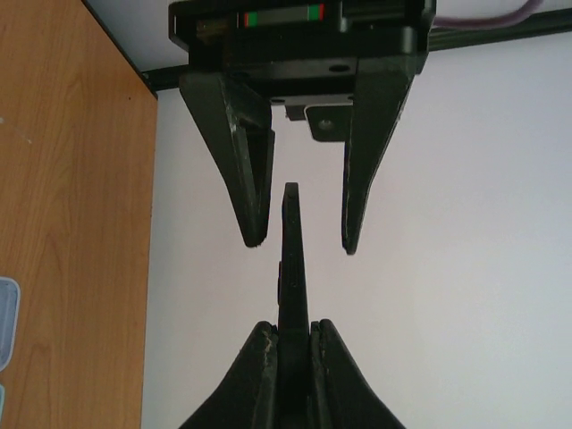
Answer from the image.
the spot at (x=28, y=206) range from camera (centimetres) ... 33.2
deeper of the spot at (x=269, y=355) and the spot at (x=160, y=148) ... spot at (x=160, y=148)
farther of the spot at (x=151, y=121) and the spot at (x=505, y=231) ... spot at (x=151, y=121)
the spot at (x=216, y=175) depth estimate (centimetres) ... 62.1
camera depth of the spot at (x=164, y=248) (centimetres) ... 59.3
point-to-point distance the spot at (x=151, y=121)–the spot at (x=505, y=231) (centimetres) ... 61.0
